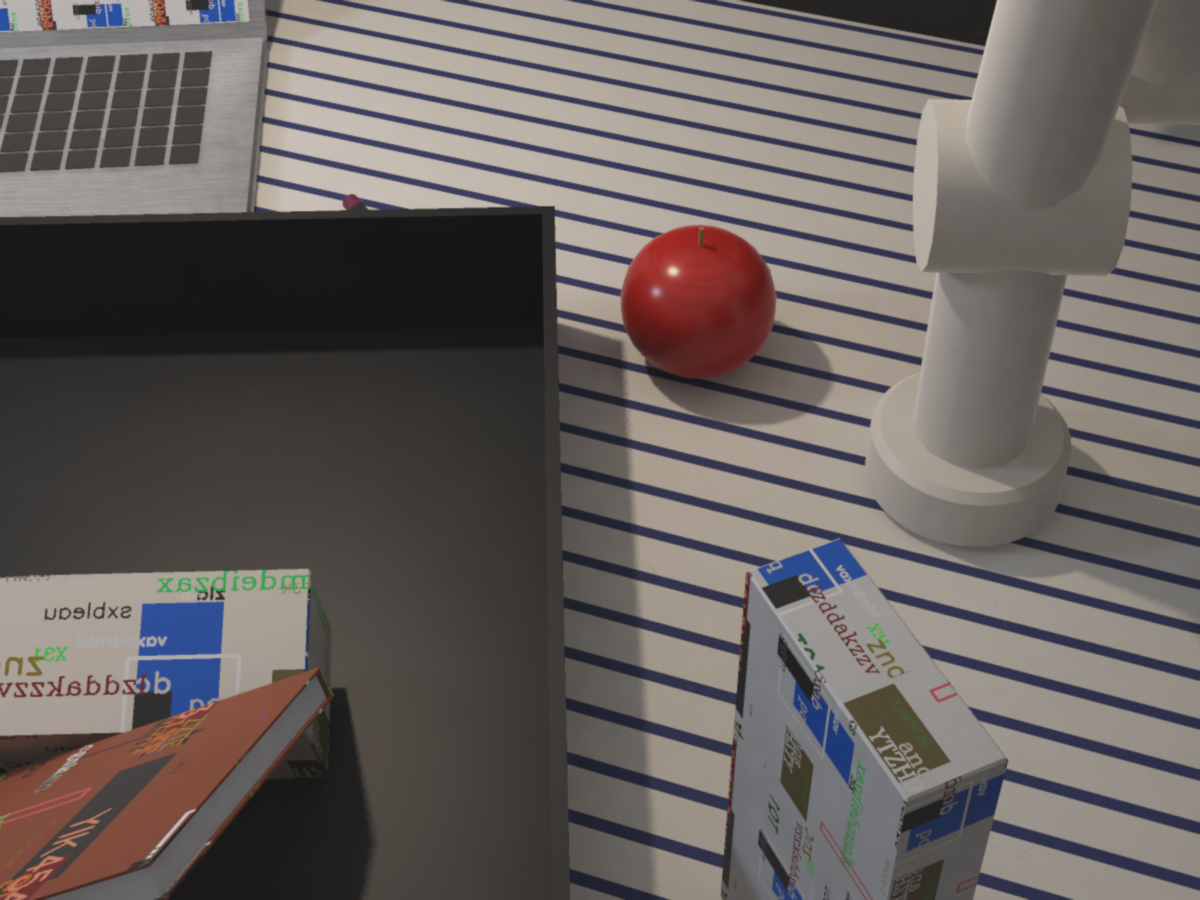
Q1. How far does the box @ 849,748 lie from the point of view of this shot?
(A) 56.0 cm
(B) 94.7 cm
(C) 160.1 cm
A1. (A) 56.0 cm

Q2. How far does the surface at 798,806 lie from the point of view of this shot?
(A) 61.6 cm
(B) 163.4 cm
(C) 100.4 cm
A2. (A) 61.6 cm

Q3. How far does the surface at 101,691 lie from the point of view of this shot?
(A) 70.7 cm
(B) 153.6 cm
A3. (A) 70.7 cm

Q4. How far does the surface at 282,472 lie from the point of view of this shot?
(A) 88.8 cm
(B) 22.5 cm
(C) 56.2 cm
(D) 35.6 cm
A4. (A) 88.8 cm

